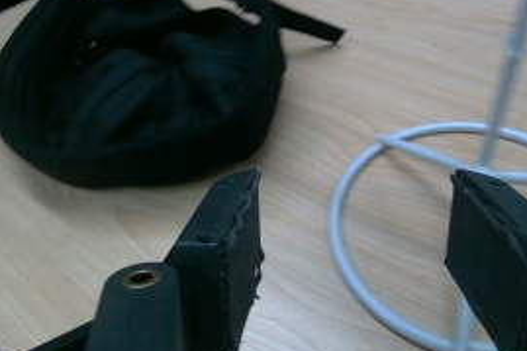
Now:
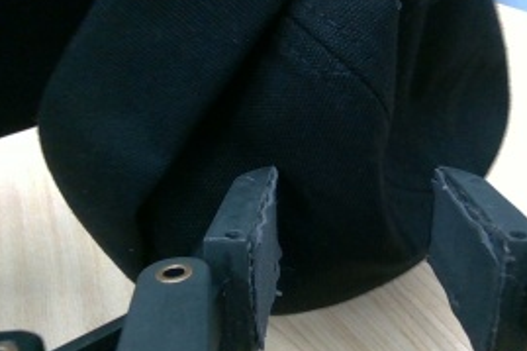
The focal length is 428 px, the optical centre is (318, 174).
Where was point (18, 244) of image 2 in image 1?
out of view
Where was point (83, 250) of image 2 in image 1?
out of view
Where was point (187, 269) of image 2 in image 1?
on the gripper
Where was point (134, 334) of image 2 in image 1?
on the gripper
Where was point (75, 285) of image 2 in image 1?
out of view
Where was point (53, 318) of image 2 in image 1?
out of view
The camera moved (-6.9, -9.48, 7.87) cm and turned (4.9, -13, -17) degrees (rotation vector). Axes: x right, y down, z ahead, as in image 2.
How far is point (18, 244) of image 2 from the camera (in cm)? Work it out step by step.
In image 1: out of view, so can't triangulate
Estimated depth ≈ 27.0 cm
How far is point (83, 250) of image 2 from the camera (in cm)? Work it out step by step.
In image 1: out of view, so can't triangulate
Estimated depth ≈ 26.3 cm
